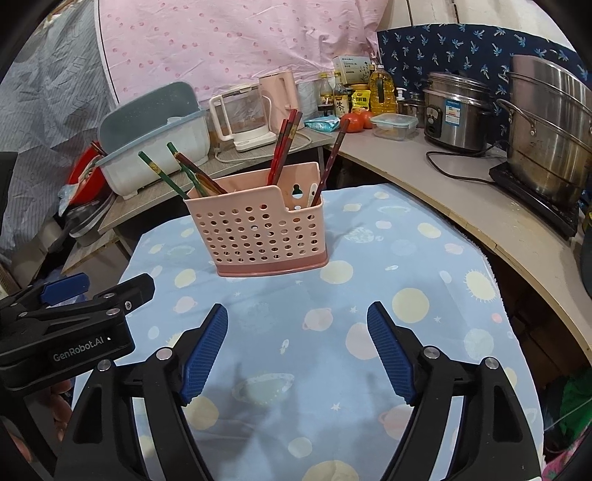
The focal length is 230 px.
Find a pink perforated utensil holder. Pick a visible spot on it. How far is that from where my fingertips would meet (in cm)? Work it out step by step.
Where the fingertips would meet: at (299, 312), depth: about 12.9 cm
Pink perforated utensil holder: at (249, 232), depth: about 30.9 cm
Ahead = object depth - fingertip depth = 30.9 - 12.9 = 18.0 cm
Right of the fingertips: about -6.6 cm
Down from the fingertips: about -5.8 cm
Straight-line distance = sqrt(ahead^2 + right^2 + down^2) = sqrt(18.0^2 + (-6.6)^2 + (-5.8)^2) = 20.0 cm
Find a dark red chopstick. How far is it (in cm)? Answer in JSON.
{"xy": [344, 124], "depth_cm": 27.4}
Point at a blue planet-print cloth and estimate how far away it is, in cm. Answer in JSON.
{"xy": [299, 400], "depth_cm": 20.8}
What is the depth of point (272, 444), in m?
0.17
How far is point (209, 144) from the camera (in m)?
0.68
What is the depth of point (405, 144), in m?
0.64
